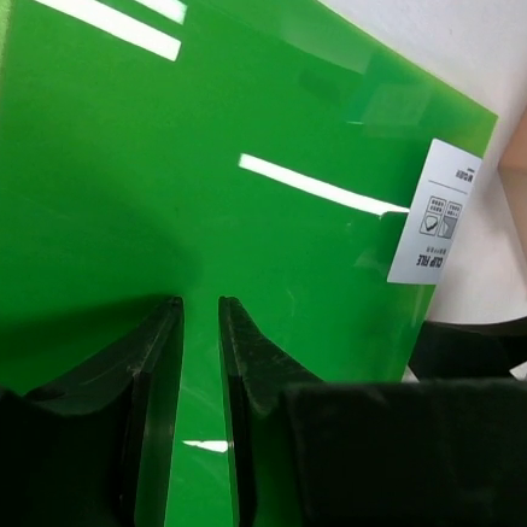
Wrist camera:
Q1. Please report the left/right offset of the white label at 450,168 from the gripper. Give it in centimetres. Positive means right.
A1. 12.9

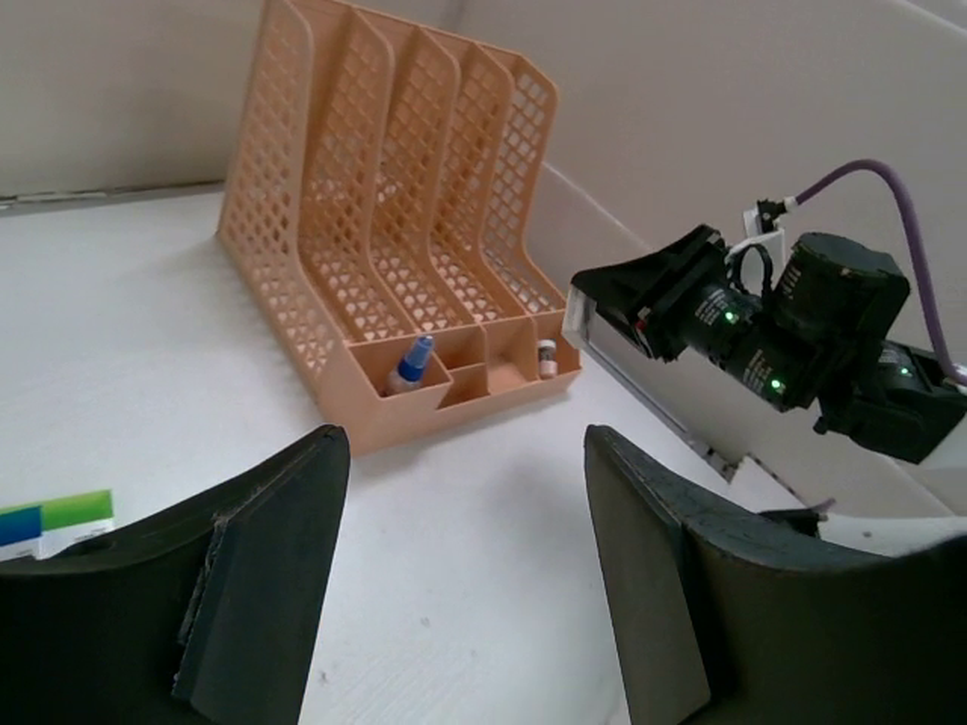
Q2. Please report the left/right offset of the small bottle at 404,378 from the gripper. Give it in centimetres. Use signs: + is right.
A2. -6.6

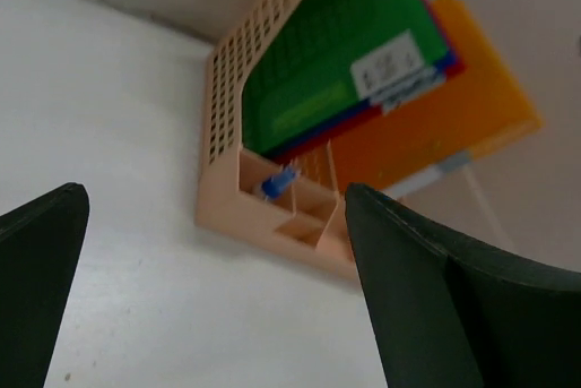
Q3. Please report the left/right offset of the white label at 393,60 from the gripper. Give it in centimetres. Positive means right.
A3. 17.6

